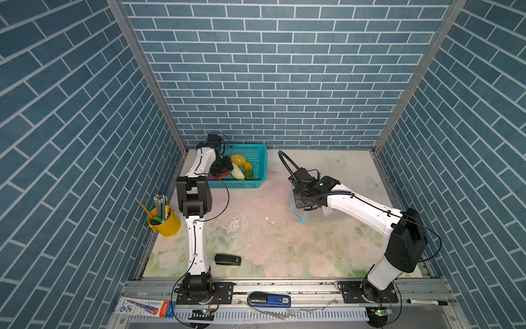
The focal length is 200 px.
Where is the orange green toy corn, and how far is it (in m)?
(248, 169), 1.083 m
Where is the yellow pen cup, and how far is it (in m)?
(171, 226), 0.824 m
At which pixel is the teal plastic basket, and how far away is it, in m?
(257, 154), 1.144 m
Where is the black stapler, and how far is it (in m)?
(220, 259), 0.799 m
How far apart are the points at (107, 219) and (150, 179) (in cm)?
27.8
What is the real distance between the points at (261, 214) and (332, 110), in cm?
65.0
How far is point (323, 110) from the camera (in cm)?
105.9
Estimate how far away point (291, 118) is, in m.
1.097
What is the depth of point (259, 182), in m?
0.974
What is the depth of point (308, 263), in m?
0.826
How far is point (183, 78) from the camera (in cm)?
92.9
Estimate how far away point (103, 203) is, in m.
0.667
